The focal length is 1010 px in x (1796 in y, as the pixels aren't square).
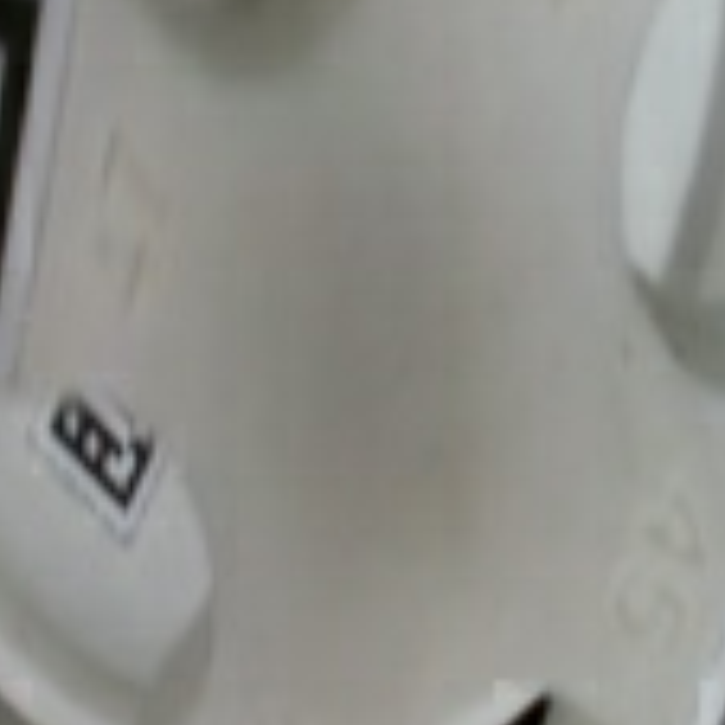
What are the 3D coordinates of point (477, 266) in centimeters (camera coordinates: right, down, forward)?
(1.0, -0.5, 8.8)

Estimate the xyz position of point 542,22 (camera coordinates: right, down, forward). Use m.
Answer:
(0.014, -0.015, 0.083)

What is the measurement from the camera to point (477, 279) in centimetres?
8.8

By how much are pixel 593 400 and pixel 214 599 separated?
0.036 meters

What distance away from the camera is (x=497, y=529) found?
0.309 feet

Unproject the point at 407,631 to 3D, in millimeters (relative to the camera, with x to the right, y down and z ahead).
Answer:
(4, 14, 96)

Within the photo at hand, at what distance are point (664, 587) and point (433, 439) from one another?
0.023 meters

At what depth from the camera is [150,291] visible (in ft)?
0.286

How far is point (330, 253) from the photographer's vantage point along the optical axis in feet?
0.287

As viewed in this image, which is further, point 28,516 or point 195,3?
point 28,516

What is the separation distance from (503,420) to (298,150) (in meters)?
0.023

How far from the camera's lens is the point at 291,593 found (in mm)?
95

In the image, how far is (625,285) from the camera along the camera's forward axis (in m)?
0.089

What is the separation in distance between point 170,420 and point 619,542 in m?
0.041

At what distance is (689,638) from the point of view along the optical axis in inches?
3.86

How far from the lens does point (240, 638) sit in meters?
0.096

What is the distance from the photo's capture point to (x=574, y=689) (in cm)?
9.9

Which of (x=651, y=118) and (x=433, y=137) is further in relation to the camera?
(x=651, y=118)

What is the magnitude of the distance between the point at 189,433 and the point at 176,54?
20mm

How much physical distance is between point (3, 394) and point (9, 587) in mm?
133

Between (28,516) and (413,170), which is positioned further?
(28,516)
